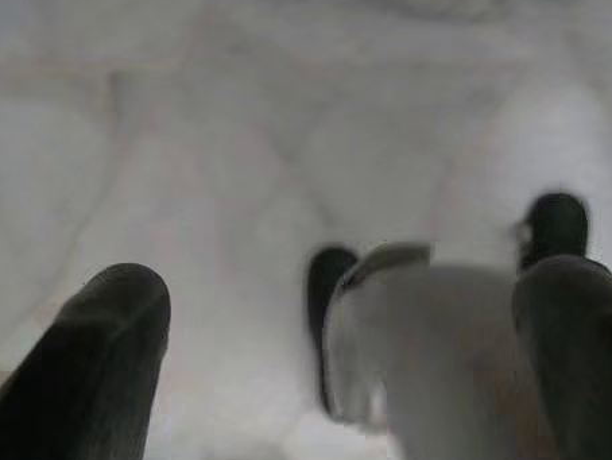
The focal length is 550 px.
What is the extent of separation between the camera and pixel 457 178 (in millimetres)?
583

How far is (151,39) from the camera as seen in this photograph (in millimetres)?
569

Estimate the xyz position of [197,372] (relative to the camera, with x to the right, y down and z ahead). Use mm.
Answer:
(-121, 159, 593)

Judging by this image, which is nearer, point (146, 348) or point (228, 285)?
point (146, 348)

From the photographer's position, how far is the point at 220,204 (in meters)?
0.58

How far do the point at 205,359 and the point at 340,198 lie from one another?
230mm

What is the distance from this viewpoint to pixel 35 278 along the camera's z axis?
1.910 ft

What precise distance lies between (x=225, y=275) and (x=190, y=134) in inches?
6.08

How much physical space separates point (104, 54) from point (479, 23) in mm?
389

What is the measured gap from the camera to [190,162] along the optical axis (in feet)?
1.90

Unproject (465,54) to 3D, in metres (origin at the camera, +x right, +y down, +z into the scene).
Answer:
(0.166, -0.182, 0.574)

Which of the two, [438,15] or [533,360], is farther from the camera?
[438,15]

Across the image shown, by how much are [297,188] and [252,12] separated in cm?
18.4

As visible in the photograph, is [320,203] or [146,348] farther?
[320,203]

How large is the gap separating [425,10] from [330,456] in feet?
1.62

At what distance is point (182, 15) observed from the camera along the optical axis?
1.863 ft

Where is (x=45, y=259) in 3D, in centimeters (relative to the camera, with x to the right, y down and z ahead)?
(-28.2, 3.2, 58.1)

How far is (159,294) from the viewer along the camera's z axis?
0.312 ft

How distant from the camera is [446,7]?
0.57 metres

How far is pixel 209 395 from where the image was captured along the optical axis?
59.5 centimetres

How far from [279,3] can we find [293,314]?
0.33m
